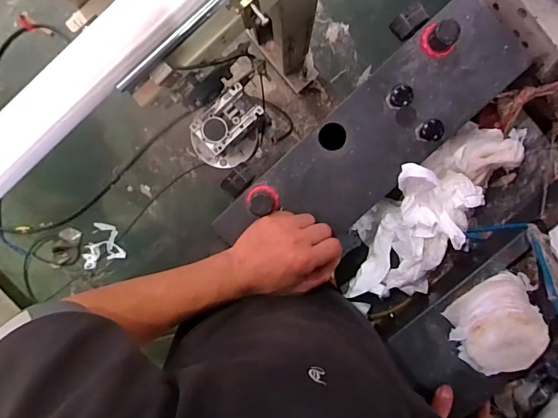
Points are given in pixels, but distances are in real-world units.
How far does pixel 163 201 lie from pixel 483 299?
3.882ft

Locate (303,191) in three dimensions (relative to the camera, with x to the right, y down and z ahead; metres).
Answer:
(0.030, -0.020, 0.476)

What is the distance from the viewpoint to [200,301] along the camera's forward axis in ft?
1.383

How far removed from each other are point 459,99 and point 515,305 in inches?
9.36

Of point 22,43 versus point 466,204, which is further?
point 22,43

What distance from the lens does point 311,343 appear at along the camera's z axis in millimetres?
316

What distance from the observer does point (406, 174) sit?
0.438 meters

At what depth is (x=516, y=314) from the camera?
415mm

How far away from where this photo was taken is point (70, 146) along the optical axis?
1.404 metres

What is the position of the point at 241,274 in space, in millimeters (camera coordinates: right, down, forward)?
(-41, 71, 447)

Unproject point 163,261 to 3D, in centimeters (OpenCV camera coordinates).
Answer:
(-40.6, 18.6, 146.7)

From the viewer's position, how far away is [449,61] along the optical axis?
449 mm

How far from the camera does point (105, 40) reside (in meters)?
0.585

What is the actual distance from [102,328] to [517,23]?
53.0 cm

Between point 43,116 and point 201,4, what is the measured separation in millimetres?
277

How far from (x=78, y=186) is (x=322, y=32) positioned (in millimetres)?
974

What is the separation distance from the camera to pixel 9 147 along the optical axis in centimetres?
61.3

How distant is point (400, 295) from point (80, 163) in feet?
4.016

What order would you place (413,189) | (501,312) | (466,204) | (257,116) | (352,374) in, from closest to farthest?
(352,374), (501,312), (413,189), (466,204), (257,116)

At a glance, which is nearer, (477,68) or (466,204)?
(477,68)

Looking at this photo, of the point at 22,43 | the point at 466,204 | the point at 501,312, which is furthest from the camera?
the point at 22,43

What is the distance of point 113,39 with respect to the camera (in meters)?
0.585

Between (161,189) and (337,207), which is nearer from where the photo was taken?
(337,207)
